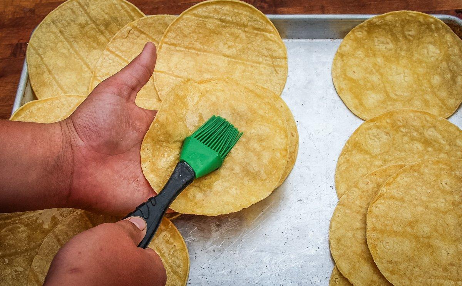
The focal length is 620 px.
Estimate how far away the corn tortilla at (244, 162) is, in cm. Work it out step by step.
Opposite edges: (140, 149), (288, 149)
Actual span ≈ 15.1 cm
Span in the image = 288 − 140 = 148 px
Distance = focal length × actual span / span in the image = 620 × 15.1 / 148 = 63.3 cm
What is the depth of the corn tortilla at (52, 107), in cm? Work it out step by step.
Opposite edges: (11, 115), (82, 102)
Actual span ≈ 7.9 cm
Span in the image = √((82 − 11)² + (115 − 102)²) = 72 px
Distance = focal length × actual span / span in the image = 620 × 7.9 / 72 = 68.0 cm
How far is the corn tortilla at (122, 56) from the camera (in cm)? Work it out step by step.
Opposite edges: (159, 14), (142, 108)
Actual span ≈ 10.8 cm
Span in the image = √((159 − 142)² + (108 − 14)²) = 96 px
Distance = focal length × actual span / span in the image = 620 × 10.8 / 96 = 69.8 cm
